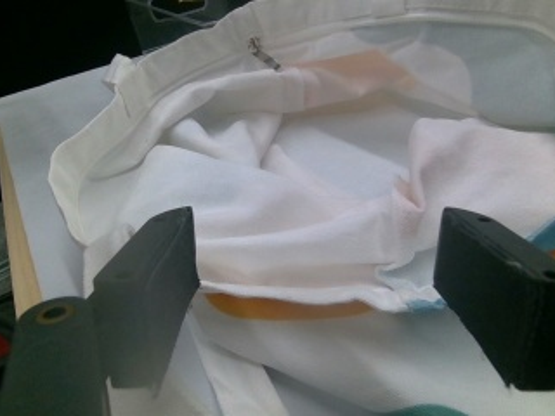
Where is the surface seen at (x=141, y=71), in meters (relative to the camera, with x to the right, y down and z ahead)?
(-0.101, -0.101, 0.280)

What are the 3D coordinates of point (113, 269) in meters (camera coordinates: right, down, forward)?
(-0.032, 0.012, 0.075)

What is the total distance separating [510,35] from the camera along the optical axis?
0.694 feet

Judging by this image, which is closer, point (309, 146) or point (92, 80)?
point (309, 146)

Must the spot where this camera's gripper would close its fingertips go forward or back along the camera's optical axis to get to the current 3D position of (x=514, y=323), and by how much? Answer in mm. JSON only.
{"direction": "back", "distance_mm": 45}

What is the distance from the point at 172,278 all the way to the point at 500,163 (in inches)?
6.47

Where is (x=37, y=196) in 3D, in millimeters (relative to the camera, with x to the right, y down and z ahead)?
(-195, -9, 307)

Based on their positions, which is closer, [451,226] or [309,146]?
[451,226]

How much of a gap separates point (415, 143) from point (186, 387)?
15.6cm

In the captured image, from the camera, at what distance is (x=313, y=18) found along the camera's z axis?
27.5cm

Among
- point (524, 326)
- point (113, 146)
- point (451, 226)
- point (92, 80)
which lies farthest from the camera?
point (92, 80)

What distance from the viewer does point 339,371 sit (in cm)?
15.5

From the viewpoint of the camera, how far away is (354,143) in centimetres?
28.5

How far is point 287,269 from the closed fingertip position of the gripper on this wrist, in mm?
60

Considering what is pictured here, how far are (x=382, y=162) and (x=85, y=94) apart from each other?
37.5 cm

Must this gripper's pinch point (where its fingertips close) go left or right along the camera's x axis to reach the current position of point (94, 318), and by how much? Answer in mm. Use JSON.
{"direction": "left", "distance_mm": 44}

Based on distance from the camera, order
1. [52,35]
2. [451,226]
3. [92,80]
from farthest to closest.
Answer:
1. [52,35]
2. [92,80]
3. [451,226]

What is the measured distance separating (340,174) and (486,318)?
189mm

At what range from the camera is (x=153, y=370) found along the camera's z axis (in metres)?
0.08

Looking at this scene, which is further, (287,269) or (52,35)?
(52,35)

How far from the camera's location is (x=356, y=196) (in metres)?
0.24

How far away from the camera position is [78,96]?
1.481 feet

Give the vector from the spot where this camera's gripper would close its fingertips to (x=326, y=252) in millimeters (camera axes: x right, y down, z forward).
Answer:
(12, 13, 54)

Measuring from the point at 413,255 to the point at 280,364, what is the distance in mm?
76

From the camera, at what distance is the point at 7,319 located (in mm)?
352

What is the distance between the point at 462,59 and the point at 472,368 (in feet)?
0.59

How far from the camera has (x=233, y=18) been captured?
289 mm
